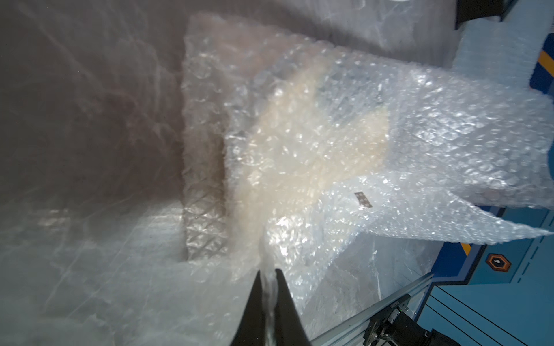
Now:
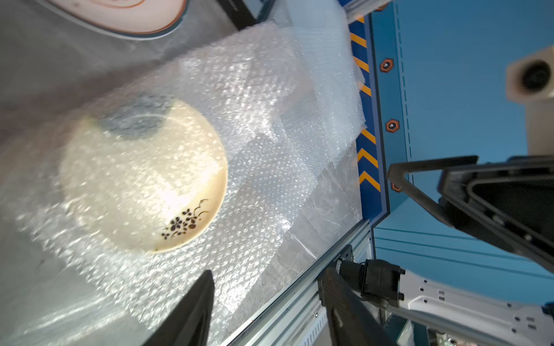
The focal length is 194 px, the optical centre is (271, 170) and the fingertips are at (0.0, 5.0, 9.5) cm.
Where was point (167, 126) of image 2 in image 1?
[356, 129]
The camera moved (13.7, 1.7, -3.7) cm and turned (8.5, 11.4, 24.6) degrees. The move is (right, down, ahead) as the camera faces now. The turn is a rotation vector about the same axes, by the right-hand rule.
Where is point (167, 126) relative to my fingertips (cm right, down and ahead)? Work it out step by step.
Match in image 1: (356, 129)
Lens distortion: small
With the camera's turn undone = (356, 129) rotated by (-8.5, -11.4, -24.6) degrees = (296, 138)
Shift in x = 296 - 167 = 129 px
Pixels from centre = 296 - 271 = 25 px
Depth = (focal length * move right - pixels from centre * move ahead) / shift = (194 * 13.7 - 25 * (-3.7)) / 129 = (2657.8 - (-92.5)) / 129 = 2750.3 / 129 = 21.3 cm
Right of the camera ~ -11.4 cm
Down from the camera ~ -4.5 cm
Offset = (right, down, depth) - fingertips = (-11.4, -4.5, 21.3) - (0.0, 5.0, 9.5) = (-11.4, -9.5, 11.8) cm
Is that point where the fingertips would close? no
